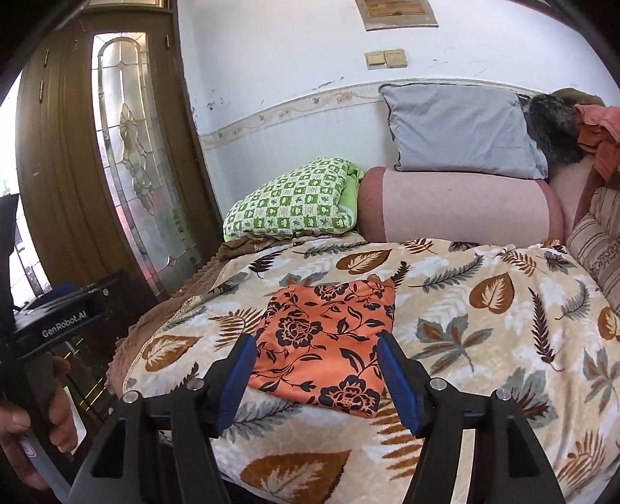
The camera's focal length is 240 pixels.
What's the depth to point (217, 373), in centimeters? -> 8.7 cm
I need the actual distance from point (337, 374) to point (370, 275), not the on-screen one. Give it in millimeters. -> 337 mm
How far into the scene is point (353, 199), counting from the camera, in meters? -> 0.804 m
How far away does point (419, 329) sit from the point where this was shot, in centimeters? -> 40.8 cm
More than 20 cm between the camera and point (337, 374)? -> yes
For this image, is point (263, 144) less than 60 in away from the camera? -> yes
